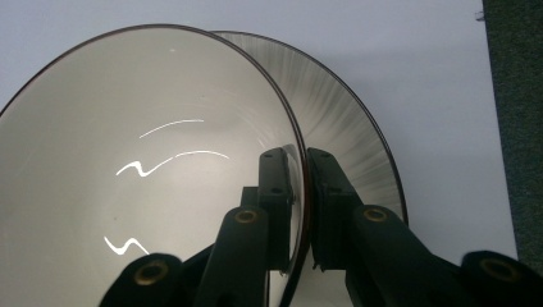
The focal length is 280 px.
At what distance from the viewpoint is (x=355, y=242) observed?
6.6cm

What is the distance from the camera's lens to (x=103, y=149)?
167 millimetres

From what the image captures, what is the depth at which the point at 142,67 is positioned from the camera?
0.430ft

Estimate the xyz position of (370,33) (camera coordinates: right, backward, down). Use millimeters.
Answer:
(54, -149, -65)

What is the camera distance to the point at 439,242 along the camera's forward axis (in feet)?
0.40

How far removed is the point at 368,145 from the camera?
0.11 m

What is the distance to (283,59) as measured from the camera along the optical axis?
127 mm

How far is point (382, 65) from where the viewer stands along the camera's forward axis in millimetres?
143

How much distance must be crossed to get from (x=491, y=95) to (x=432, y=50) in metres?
0.03

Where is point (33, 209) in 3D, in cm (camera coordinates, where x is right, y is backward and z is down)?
(-12.4, -14.5, 2.9)

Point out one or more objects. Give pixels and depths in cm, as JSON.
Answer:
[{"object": "bowl", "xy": [147, 173], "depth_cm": 17.7}, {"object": "plate", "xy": [348, 115], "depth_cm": 11.4}]

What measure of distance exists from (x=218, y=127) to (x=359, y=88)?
81 mm

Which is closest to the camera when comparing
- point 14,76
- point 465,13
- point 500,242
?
point 500,242

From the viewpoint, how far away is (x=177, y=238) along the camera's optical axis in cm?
16.9

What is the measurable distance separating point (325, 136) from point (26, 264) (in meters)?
0.16

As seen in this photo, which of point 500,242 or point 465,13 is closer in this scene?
point 500,242

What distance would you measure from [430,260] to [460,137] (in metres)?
0.10

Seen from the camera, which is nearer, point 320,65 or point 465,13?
point 320,65
